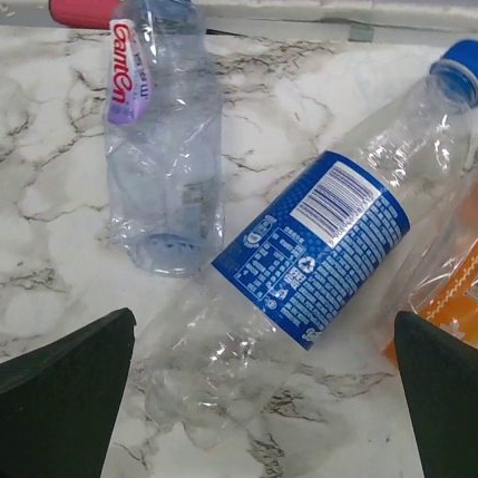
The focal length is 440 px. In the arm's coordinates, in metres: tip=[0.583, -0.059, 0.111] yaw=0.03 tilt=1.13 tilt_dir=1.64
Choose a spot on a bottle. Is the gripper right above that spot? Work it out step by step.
Bottle: pixel (226, 347)
Spot straight below the gripper: (274, 333)
Gap right in the picture: about -0.028 m
Gap up in the picture: about -0.003 m
Picture right, in the arm's axes = (cos(yaw), sin(yaw)) = (cos(0.03), sin(0.03)) = (1.000, 0.030)
Picture up, in the arm's axes = (-sin(yaw), cos(yaw)) = (-0.030, 1.000)
Move = gap right * picture right + gap up * picture up = -0.028 * (1.000, 0.030) + (-0.003) * (-0.030, 1.000) = (-0.028, -0.004) m
Goal = tip + move = (0.583, -0.059) + (-0.028, -0.004) = (0.555, -0.063) m
Length of the move = sqrt((-0.028)^2 + (-0.004)^2) = 0.028 m
Lined up (within 0.02 m)? 0.028 >= 0.02, so no
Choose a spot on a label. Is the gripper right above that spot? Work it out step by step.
Label: pixel (318, 243)
Spot straight below the gripper: (274, 333)
Gap right in the picture: about 0.019 m
Gap up in the picture: about 0.037 m
Picture right, in the arm's axes = (cos(yaw), sin(yaw)) = (cos(0.03), sin(0.03)) = (1.000, 0.030)
Picture up, in the arm's axes = (-sin(yaw), cos(yaw)) = (-0.030, 1.000)
Move = gap right * picture right + gap up * picture up = 0.019 * (1.000, 0.030) + 0.037 * (-0.030, 1.000) = (0.018, 0.038) m
Goal = tip + move = (0.583, -0.059) + (0.018, 0.038) = (0.601, -0.021) m
Length of the move = sqrt(0.018^2 + 0.038^2) = 0.042 m
Lined up (within 0.02 m)? 0.042 >= 0.02, so no
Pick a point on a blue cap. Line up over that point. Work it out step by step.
Blue cap: pixel (469, 55)
Spot straight below the gripper: (274, 333)
Gap right in the picture: about 0.096 m
Gap up in the picture: about 0.136 m
Picture right, in the arm's axes = (cos(yaw), sin(yaw)) = (cos(0.03), sin(0.03)) = (1.000, 0.030)
Picture up, in the arm's axes = (-sin(yaw), cos(yaw)) = (-0.030, 1.000)
Move = gap right * picture right + gap up * picture up = 0.096 * (1.000, 0.030) + 0.136 * (-0.030, 1.000) = (0.092, 0.139) m
Goal = tip + move = (0.583, -0.059) + (0.092, 0.139) = (0.675, 0.080) m
Length of the move = sqrt(0.092^2 + 0.139^2) = 0.167 m
Lined up before moving (within 0.02 m)? 0.167 >= 0.02, so no
